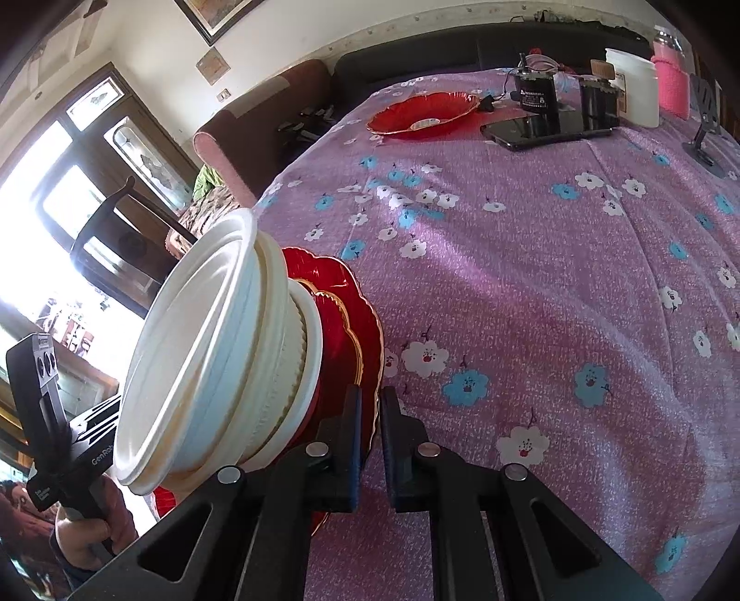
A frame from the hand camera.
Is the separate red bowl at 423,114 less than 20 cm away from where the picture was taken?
no

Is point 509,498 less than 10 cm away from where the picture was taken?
yes

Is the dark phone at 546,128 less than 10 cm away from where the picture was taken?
no

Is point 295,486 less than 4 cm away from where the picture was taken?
no

